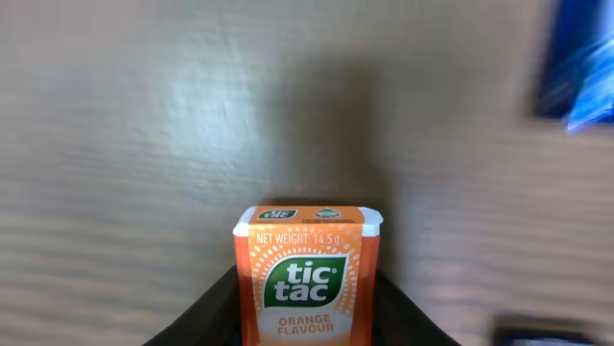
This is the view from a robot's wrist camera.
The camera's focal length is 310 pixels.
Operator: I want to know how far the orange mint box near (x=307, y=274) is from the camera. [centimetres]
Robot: 7.8 centimetres from the camera.
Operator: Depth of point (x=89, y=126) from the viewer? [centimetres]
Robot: I'd estimate 10.7 centimetres.
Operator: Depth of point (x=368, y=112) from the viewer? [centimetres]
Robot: Maybe 10.8 centimetres.
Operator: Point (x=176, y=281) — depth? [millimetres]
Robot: The depth is 115 millimetres.
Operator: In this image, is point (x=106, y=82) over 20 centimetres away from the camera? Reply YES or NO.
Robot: NO
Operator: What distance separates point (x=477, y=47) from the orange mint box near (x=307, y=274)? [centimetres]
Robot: Straight line: 9.4 centimetres.
